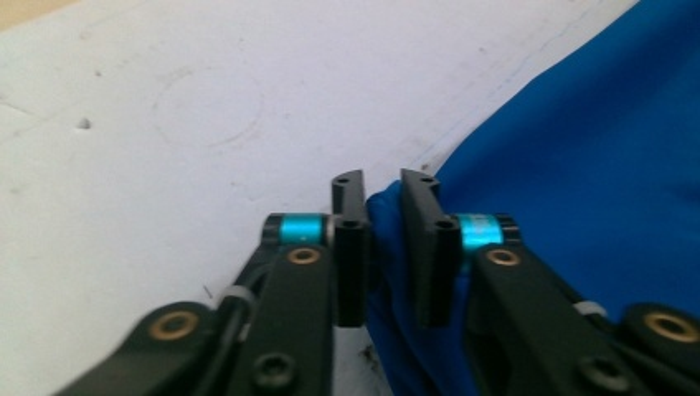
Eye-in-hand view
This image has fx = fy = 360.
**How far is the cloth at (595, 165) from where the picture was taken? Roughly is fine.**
5 inches

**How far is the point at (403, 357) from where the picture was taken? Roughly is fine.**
4 inches

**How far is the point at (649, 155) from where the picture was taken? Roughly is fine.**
6 inches

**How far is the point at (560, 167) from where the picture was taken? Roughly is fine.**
5 inches

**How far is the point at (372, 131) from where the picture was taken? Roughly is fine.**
6 inches

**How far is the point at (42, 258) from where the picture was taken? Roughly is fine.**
5 inches

